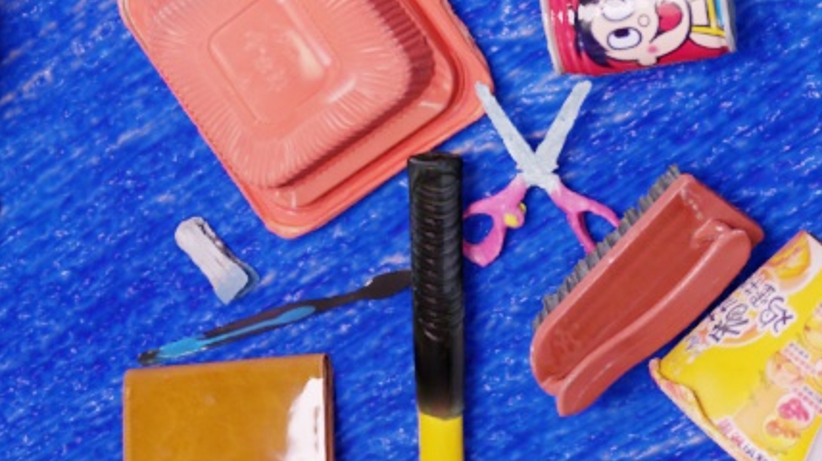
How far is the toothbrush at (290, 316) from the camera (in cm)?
106.2
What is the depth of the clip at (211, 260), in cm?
105.7
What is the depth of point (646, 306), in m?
0.927
